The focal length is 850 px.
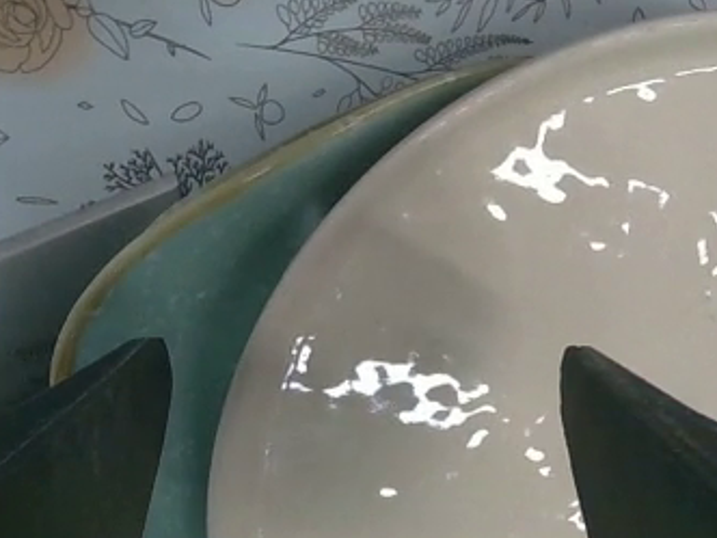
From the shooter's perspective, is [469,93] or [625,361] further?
[625,361]

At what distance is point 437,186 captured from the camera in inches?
6.27

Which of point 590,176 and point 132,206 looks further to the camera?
point 132,206

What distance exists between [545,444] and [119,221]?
0.367ft

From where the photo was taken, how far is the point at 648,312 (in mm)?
180

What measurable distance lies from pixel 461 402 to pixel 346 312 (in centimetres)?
3.3

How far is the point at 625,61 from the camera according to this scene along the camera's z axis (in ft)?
0.52

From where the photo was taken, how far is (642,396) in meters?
0.12

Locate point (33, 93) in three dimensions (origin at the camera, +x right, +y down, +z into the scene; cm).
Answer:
(-7.5, -4.0, 19.6)

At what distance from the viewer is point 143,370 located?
13.7cm

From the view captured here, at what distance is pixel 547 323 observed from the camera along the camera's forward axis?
17.5cm

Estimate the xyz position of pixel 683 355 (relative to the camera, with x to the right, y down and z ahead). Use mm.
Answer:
(72, 19, 185)

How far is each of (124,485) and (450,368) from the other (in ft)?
0.24

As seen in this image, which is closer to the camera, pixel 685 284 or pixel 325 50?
pixel 685 284

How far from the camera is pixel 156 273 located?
0.16 metres

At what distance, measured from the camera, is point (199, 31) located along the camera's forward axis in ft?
0.64

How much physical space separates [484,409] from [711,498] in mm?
94

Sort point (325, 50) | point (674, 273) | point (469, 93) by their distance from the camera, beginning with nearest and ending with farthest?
point (469, 93), point (674, 273), point (325, 50)

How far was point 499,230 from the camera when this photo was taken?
0.545ft

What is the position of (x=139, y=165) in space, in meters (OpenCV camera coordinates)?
(-0.052, -0.025, 0.203)

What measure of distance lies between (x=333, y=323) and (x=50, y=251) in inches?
3.24

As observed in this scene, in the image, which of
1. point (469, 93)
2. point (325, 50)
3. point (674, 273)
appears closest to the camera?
point (469, 93)

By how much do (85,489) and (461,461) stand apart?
3.64 inches
